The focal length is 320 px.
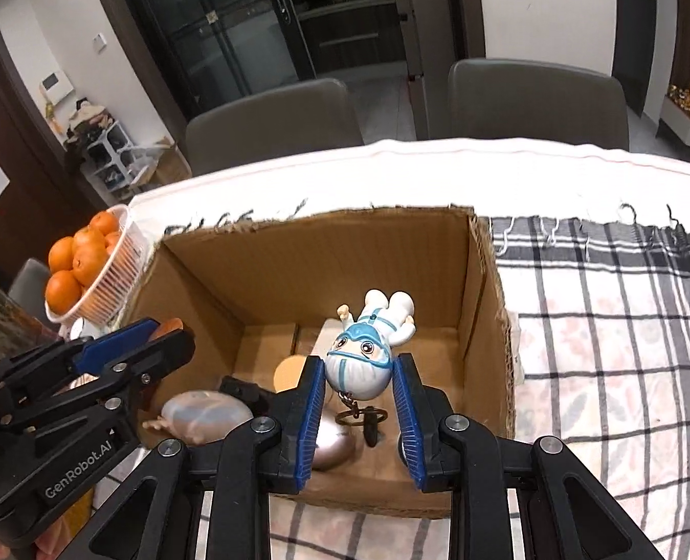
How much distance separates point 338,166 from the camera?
18.58 inches

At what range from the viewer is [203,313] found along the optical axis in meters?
0.266

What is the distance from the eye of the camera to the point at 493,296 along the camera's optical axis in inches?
5.24

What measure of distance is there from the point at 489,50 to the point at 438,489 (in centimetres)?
133.7

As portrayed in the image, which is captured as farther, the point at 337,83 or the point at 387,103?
the point at 387,103

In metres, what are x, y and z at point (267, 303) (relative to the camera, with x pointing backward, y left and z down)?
(-0.281, 0.071, 0.021)

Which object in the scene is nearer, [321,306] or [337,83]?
[321,306]

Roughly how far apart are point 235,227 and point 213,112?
48.1cm

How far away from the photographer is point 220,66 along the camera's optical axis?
117.6 centimetres

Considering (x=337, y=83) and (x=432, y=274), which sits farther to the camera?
(x=337, y=83)

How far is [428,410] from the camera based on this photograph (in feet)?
0.271

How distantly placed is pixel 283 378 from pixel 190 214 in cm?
40.3

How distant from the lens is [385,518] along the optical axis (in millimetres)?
197

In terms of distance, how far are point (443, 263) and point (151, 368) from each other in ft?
0.583

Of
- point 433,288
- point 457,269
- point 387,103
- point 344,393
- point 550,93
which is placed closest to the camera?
point 344,393

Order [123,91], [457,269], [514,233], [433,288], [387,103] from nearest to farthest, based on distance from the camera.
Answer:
[457,269], [433,288], [514,233], [123,91], [387,103]

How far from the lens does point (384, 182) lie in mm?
423

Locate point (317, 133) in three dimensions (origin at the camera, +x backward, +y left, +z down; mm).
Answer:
(-505, 50, -255)

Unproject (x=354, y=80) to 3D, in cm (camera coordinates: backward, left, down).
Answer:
(-246.8, -7.1, -181.9)

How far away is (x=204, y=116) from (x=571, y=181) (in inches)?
25.97

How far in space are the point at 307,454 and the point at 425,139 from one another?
1729mm

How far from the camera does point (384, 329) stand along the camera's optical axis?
0.401 ft

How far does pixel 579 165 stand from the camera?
0.357 meters
